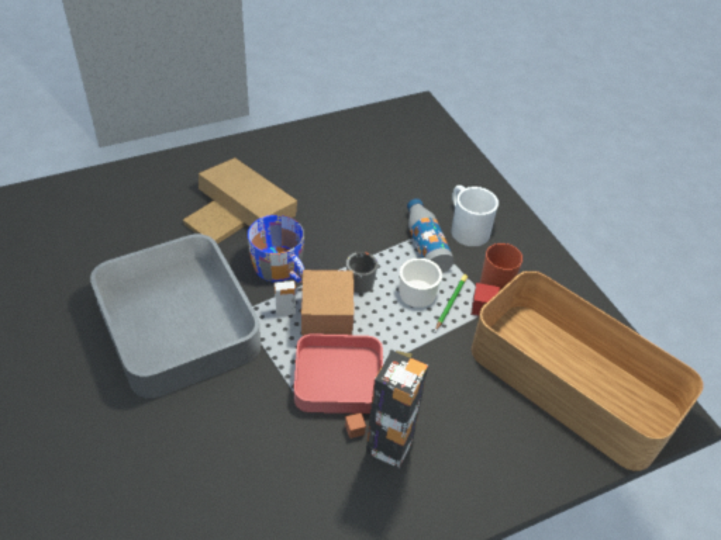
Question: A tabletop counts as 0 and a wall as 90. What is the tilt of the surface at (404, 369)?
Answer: approx. 0 degrees

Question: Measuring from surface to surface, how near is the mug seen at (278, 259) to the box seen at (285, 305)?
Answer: approx. 3.1 cm

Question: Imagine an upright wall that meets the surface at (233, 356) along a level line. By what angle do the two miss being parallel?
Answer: approx. 0 degrees

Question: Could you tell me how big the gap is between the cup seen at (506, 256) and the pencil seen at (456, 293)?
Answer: approx. 2.4 cm

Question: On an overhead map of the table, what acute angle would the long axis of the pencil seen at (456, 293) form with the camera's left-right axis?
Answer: approx. 64 degrees

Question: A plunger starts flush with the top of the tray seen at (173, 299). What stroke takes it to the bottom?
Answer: approx. 5.4 cm

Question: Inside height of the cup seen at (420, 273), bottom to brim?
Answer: approx. 5.1 cm

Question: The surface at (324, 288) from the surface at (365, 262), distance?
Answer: approx. 12.9 cm

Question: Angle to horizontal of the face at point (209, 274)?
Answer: approx. 1 degree

